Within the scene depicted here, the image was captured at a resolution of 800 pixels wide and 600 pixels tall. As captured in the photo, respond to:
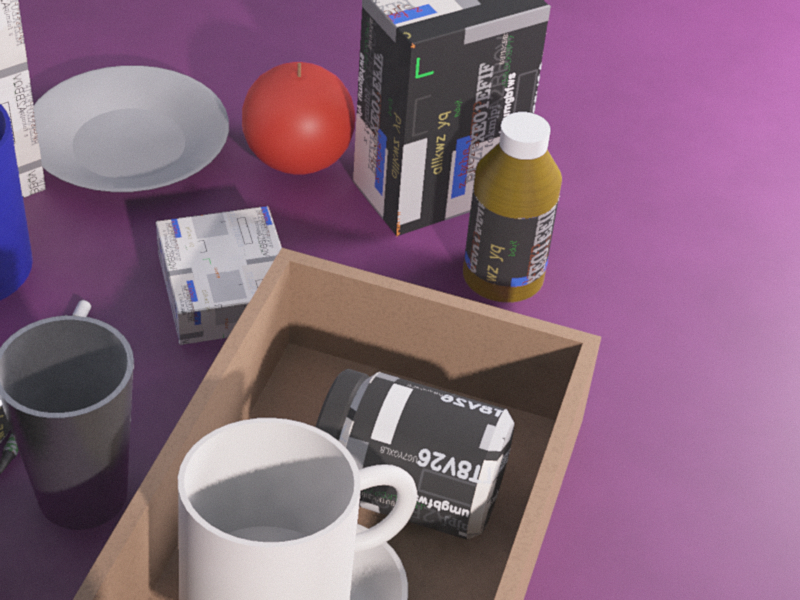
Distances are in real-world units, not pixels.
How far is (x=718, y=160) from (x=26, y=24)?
55.1cm

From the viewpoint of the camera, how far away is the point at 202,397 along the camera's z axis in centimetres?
80.4

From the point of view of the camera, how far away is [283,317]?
907 millimetres

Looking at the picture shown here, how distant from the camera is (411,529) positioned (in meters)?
0.838

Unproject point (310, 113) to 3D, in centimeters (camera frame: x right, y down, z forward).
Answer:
(-6.1, -12.8, 100.6)

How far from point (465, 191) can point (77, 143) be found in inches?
11.17

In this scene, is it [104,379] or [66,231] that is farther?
[66,231]

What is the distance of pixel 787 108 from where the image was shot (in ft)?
3.771

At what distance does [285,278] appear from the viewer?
887mm

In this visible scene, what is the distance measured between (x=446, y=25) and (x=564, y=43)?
296mm

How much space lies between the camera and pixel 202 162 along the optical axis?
1.032m

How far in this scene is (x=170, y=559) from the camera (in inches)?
32.06

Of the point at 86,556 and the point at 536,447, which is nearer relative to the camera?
the point at 86,556

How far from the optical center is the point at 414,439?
793mm

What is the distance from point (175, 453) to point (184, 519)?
0.247 feet

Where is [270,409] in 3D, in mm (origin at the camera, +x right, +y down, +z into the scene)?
(-79, 67, 896)

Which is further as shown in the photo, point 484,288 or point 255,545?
point 484,288
